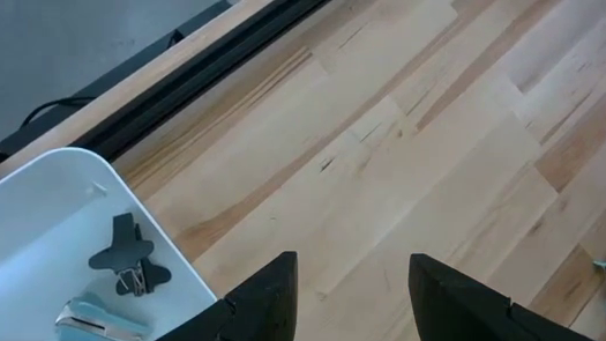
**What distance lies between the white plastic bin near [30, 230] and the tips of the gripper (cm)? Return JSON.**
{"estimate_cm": 24.8}

